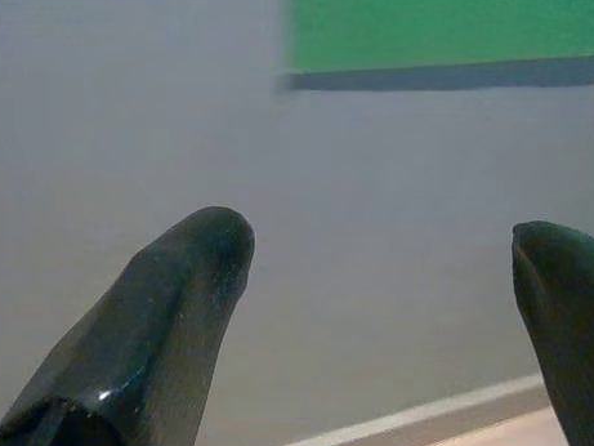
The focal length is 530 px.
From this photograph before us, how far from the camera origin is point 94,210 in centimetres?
37.5

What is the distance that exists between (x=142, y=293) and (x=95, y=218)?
33.2 centimetres

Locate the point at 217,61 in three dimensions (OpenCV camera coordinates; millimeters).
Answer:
(-49, -99, 321)

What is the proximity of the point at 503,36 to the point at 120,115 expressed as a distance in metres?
0.264

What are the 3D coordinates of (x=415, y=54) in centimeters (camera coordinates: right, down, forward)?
(8.1, -11.5, 34.8)

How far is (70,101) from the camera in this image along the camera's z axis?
1.039ft

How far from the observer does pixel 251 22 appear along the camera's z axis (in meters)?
0.309

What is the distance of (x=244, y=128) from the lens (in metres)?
0.358

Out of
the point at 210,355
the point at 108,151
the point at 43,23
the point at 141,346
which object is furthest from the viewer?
the point at 108,151

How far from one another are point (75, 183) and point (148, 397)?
324mm

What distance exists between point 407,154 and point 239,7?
0.179 meters

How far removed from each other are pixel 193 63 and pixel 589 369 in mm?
293

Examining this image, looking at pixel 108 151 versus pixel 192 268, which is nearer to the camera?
pixel 192 268

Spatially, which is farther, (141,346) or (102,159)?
(102,159)

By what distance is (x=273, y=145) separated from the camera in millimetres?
373

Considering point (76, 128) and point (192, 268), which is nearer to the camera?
point (192, 268)

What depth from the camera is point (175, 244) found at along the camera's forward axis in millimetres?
83

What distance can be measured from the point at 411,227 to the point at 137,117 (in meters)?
0.259

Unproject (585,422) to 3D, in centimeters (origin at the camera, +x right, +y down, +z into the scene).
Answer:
(4.1, 2.8, 7.3)

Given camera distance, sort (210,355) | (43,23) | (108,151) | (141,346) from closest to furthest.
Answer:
(141,346), (210,355), (43,23), (108,151)

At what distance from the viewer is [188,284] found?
74 mm

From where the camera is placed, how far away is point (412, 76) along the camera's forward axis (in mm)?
360

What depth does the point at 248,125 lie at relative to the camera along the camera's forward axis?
0.357m
